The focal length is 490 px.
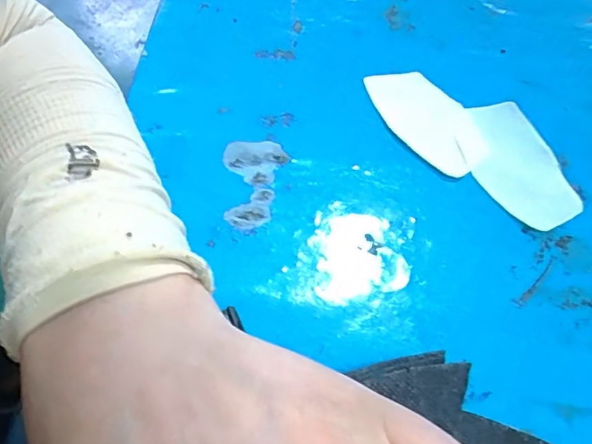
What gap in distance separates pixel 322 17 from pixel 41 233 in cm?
28.6

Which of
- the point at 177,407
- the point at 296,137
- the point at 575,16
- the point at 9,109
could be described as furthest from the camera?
the point at 575,16

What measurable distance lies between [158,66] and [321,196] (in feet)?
0.48

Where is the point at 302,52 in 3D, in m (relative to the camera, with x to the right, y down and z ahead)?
(0.005, -0.121, 0.343)

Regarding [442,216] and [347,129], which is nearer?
[442,216]

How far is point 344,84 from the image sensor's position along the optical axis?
32.6 cm

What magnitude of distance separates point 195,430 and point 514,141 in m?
0.26

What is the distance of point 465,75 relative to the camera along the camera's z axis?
0.36m

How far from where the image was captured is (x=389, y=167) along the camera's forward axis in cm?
28.2

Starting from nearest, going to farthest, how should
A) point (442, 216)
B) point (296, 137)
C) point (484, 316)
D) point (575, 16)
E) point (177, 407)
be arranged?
point (177, 407)
point (484, 316)
point (442, 216)
point (296, 137)
point (575, 16)

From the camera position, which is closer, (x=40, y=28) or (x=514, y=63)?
(x=40, y=28)

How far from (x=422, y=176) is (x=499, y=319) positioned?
8.9cm

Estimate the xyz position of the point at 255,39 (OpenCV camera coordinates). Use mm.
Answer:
(-29, -132, 349)

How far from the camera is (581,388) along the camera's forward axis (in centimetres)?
21.9

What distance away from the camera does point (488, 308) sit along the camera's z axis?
23.8cm

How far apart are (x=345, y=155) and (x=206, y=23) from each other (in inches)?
6.37

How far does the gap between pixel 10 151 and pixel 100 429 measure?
12.4cm

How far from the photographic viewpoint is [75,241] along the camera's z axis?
141mm

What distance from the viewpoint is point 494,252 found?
0.25 metres

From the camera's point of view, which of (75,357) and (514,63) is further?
(514,63)

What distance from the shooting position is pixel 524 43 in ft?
1.20

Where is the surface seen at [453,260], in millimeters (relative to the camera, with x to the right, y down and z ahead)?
(80, 19, 252)

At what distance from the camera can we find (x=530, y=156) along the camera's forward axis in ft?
0.96
